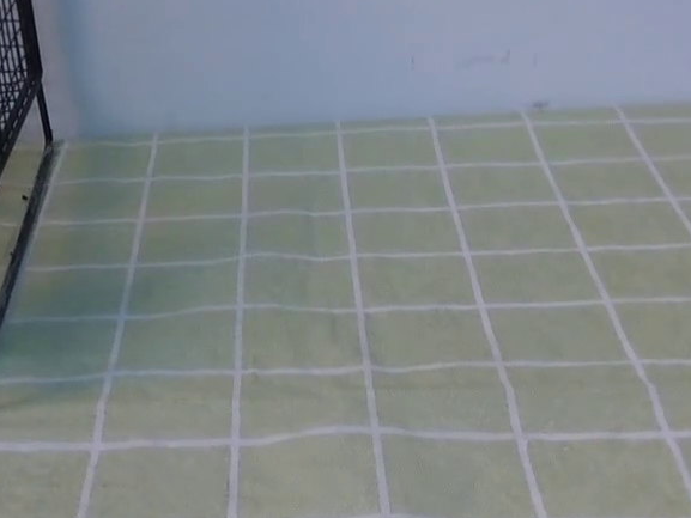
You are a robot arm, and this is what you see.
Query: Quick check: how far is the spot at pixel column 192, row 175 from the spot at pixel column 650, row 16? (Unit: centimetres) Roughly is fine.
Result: 27 centimetres
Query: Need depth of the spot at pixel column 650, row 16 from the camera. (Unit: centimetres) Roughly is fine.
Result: 64 centimetres
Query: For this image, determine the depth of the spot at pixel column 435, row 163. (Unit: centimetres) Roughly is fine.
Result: 60 centimetres
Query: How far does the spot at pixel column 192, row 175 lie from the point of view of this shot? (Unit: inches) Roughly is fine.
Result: 23 inches
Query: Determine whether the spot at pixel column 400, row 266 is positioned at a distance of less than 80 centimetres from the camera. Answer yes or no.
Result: yes
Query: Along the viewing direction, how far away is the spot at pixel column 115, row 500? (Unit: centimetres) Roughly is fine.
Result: 36 centimetres
